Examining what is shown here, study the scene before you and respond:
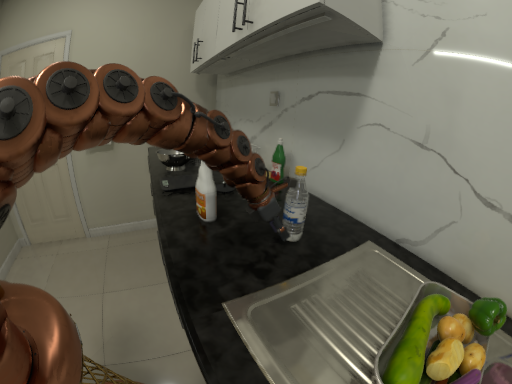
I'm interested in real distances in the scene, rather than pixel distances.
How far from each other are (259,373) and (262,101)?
1284 millimetres

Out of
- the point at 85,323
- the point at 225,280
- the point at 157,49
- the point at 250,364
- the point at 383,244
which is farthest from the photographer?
the point at 157,49

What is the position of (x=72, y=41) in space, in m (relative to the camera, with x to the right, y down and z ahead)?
(-1.601, -1.313, 1.024)

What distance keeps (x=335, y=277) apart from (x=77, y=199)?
221.2cm

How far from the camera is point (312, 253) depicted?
55.9 cm

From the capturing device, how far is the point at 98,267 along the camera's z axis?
1.40 metres

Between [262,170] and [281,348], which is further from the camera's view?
[262,170]

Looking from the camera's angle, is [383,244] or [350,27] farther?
[383,244]

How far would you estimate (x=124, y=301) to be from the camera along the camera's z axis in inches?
45.79

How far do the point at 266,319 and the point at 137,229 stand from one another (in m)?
2.07

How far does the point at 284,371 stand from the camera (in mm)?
253

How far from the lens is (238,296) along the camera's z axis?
16.10 inches

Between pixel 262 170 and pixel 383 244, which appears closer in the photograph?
pixel 262 170

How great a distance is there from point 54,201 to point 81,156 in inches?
22.62

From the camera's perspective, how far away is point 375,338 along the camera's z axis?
0.30 meters

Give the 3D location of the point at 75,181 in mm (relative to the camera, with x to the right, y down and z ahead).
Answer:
(-1695, -99, 1502)

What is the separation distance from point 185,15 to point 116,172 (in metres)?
1.63

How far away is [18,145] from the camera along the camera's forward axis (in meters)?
0.09

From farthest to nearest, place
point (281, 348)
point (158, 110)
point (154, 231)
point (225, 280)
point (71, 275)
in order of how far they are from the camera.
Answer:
1. point (154, 231)
2. point (71, 275)
3. point (225, 280)
4. point (281, 348)
5. point (158, 110)

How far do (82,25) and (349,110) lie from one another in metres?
2.22

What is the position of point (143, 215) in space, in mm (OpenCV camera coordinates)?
(-1163, 243, 1990)

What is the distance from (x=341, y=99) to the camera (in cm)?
72.8

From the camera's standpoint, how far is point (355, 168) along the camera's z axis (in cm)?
73.2
